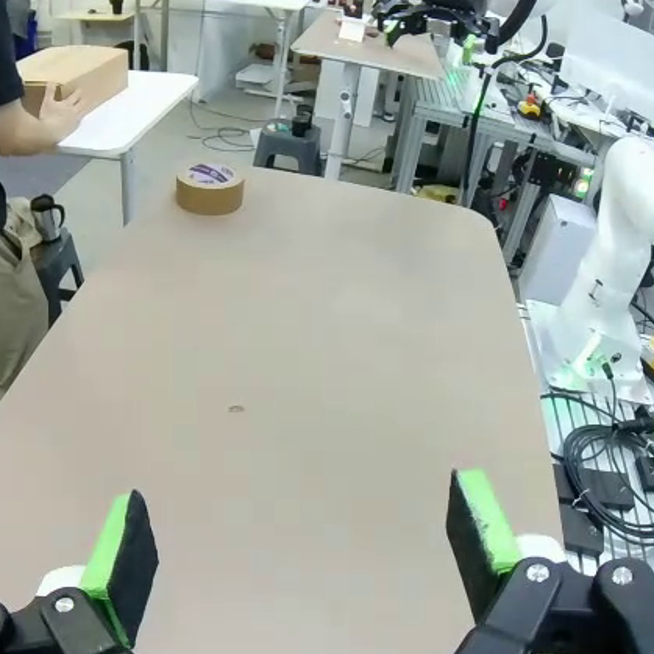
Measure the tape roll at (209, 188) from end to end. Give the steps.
Actual size ≈ 10.4 cm
Opposite edges: (177, 189), (242, 189)
Size in pixels = 242 - 177 = 65 px
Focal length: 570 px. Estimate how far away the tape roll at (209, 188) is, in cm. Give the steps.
Depth = focal length * actual size / size in pixels = 570 * 10.4 / 65 = 91.2 cm
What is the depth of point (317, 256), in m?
0.819
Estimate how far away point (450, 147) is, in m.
2.743
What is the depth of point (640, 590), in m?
0.074
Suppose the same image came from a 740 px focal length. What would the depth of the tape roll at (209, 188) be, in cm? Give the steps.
Depth = focal length * actual size / size in pixels = 740 * 10.4 / 65 = 118.4 cm
